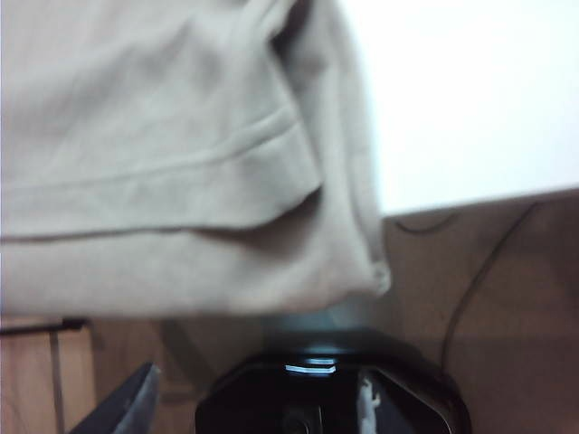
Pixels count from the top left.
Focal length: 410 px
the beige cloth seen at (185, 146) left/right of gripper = left
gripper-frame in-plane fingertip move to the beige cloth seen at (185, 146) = 29 millimeters left, 29 millimeters up
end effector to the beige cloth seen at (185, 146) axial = 68 millimeters
